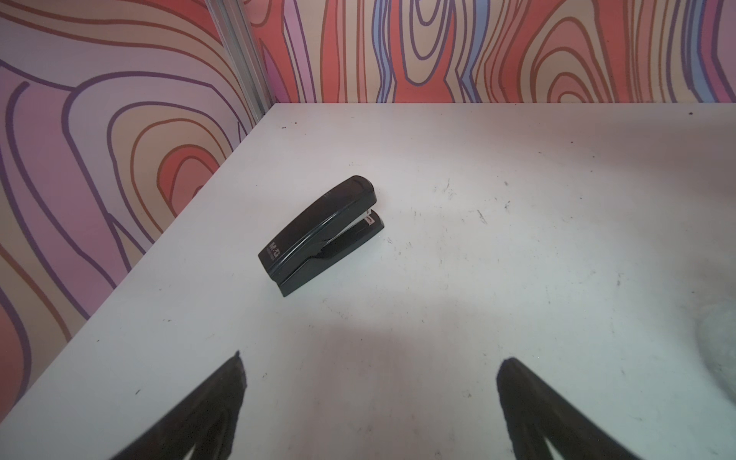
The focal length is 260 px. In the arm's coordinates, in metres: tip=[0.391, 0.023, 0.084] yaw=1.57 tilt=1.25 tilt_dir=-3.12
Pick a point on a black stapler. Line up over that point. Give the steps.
Black stapler: at (338, 222)
Spot straight below the gripper: (378, 415)
Gap right in the image: about -0.026 m
Gap up in the image: about 0.108 m
Image right, in the arm's axes = (cos(yaw), sin(yaw)) = (cos(1.57), sin(1.57)) = (0.001, 1.000)
Image up, in the arm's axes = (-sin(yaw), cos(yaw)) = (-1.000, 0.001)
Move = gap right * image right + gap up * image up = -0.026 * (0.001, 1.000) + 0.108 * (-1.000, 0.001) = (-0.108, -0.026) m
Target = tip + move = (0.391, 0.023) + (-0.108, -0.026) = (0.283, -0.003) m
Distance to move = sqrt((-0.108)^2 + (-0.026)^2) = 0.111 m
Already lined up (within 0.02 m)? 0.111 >= 0.02, so no
